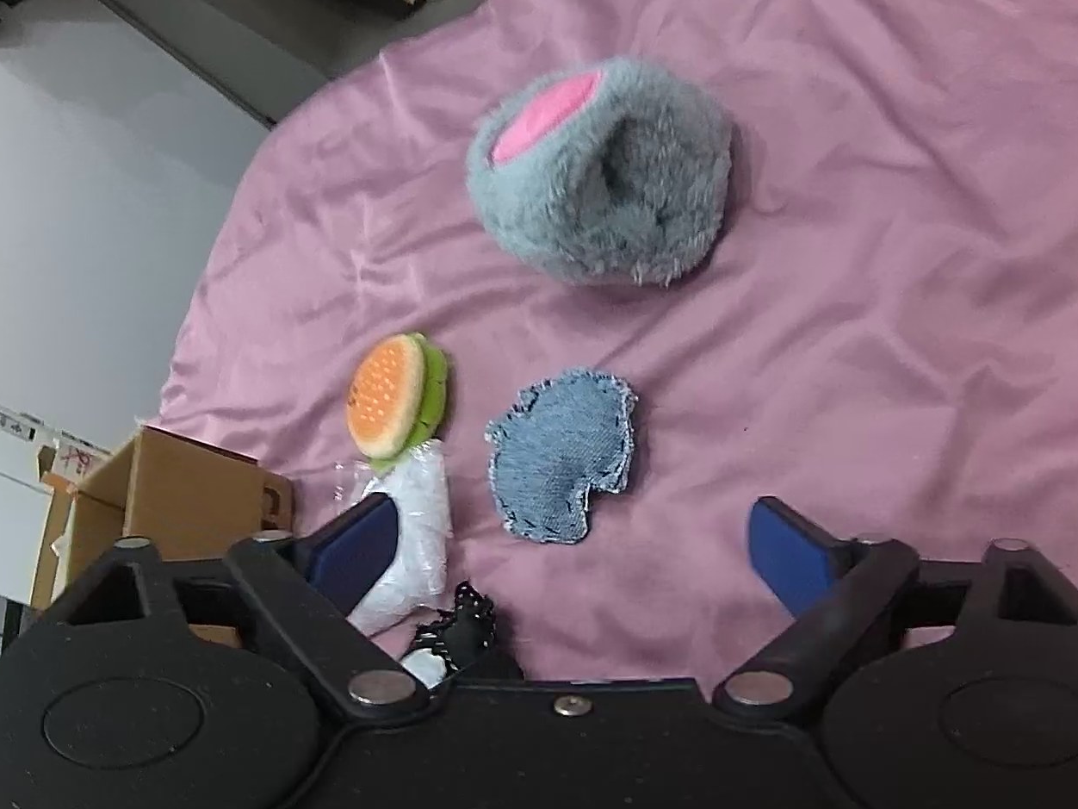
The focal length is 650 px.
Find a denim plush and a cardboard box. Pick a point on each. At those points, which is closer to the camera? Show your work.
Denim plush: at (565, 438), depth ≈ 21.3 cm
Cardboard box: at (192, 496), depth ≈ 26.6 cm
Comparison: 21.3 < 26.6
Answer: denim plush
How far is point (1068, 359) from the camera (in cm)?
14.3
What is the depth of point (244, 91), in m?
1.377
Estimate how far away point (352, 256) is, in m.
0.382
